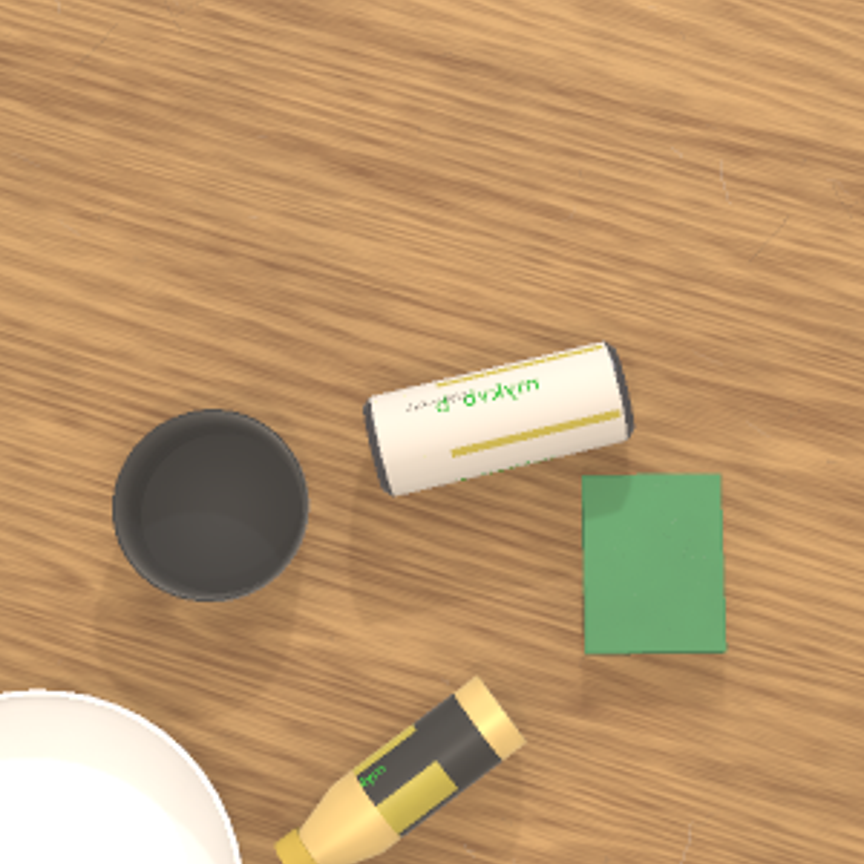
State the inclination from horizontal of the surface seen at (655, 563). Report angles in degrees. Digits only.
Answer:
0
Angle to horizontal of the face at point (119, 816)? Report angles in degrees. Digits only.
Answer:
0
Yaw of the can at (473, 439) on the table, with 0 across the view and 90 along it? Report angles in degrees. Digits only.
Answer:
13
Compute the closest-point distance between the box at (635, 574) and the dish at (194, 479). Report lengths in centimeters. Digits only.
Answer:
14.2
